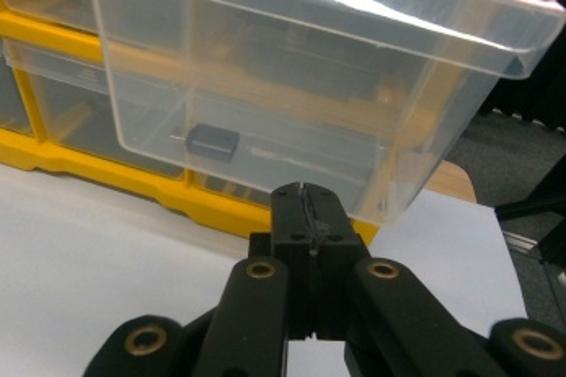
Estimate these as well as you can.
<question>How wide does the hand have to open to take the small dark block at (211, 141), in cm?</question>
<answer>1.9 centimetres wide.</answer>
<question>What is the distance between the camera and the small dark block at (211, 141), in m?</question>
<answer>About 0.142 metres from the camera.</answer>
